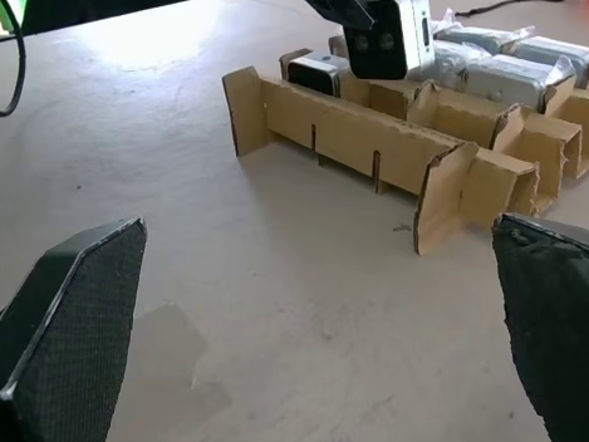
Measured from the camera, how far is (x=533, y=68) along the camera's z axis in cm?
25.9

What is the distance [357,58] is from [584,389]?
0.219 metres

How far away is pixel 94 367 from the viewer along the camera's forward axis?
0.074m

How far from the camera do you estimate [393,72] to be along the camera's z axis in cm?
25.1

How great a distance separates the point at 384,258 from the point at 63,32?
54.4cm

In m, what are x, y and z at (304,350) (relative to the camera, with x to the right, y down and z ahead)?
(0.003, 0.047, 0.181)

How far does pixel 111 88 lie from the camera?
406mm

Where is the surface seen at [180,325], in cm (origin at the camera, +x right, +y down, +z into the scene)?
(-4.4, 4.1, 19.2)

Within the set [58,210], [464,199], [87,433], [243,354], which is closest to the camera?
[87,433]

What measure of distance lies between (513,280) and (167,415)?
11.8cm

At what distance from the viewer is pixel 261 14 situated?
569 mm

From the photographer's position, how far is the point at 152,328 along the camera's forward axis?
0.191 meters

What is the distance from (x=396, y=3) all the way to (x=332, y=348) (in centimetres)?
15.9

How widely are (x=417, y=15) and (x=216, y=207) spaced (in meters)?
0.138

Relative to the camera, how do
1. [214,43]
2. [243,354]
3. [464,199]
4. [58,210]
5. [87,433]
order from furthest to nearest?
[214,43], [58,210], [464,199], [243,354], [87,433]

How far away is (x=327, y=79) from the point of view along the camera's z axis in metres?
0.279

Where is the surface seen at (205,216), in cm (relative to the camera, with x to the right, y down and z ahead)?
(-4.5, -0.2, 25.1)

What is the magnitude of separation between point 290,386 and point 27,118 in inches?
12.24

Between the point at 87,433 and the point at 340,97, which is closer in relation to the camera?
the point at 87,433

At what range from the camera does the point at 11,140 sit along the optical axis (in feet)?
1.094

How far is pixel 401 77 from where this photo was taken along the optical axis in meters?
0.251

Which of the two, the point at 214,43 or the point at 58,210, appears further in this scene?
the point at 214,43

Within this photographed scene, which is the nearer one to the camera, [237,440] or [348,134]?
[237,440]
